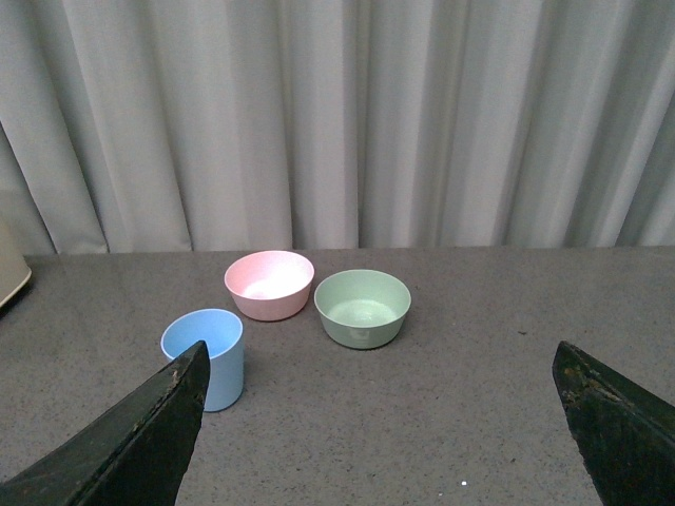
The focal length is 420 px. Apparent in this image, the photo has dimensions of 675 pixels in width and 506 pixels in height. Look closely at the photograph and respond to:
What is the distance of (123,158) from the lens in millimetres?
603

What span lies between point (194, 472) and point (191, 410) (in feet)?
1.093

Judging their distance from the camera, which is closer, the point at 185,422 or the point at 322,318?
the point at 185,422

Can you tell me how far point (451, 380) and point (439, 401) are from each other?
35mm

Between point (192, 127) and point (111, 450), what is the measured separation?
617mm

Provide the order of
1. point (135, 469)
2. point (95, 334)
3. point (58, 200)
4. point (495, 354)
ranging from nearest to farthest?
point (135, 469), point (495, 354), point (95, 334), point (58, 200)

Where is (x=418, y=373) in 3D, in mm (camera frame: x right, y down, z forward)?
(89, 129, 468)

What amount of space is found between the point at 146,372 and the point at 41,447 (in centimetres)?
11.3

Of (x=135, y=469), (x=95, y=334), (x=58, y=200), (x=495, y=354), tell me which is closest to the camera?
(x=135, y=469)

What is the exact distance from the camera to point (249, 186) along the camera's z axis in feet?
2.132

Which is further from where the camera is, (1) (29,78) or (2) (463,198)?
(2) (463,198)

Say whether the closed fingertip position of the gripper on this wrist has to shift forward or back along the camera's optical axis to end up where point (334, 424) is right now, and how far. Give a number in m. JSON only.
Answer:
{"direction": "forward", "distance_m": 0.310}

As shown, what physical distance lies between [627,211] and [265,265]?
60.8 cm

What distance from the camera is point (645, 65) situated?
1.963 ft

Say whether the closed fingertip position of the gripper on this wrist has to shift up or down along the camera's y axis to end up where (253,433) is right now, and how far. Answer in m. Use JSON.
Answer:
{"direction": "down", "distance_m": 0.146}

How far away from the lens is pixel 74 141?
62.0cm

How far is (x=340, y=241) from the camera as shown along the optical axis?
0.721 m

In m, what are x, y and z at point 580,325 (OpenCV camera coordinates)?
(0.315, 0.087, 0.541)

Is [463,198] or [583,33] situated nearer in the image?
[583,33]

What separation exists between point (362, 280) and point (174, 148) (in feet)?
1.143

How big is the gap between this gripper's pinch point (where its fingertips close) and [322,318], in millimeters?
412

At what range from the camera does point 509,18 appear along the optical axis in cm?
55.8

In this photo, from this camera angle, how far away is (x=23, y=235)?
0.684 meters

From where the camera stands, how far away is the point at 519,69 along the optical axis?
57.9 cm

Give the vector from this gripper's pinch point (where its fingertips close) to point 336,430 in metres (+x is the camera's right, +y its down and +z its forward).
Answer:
(-0.009, 0.144, 0.304)

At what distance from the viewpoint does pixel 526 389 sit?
0.448 m

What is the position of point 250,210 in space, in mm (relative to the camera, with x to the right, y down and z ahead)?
(-141, -77, 674)
